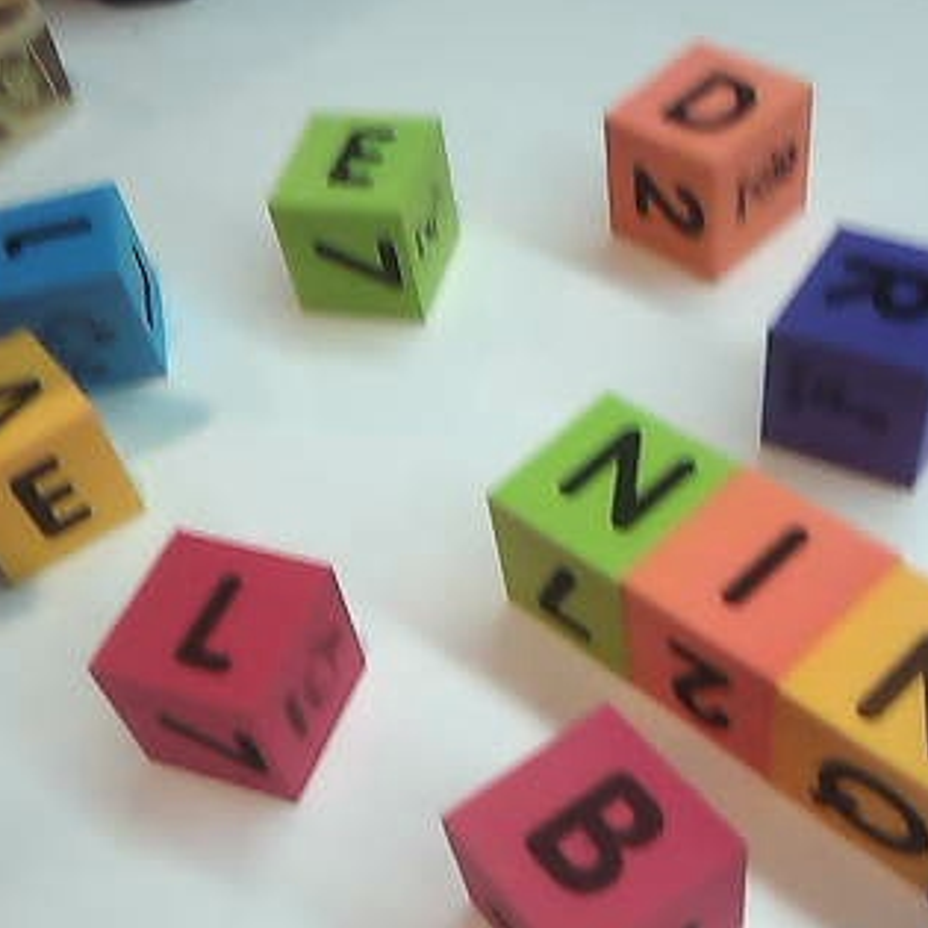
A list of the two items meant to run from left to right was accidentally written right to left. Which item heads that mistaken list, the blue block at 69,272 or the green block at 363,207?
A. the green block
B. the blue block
A

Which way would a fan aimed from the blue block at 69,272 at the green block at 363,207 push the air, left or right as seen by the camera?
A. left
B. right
B

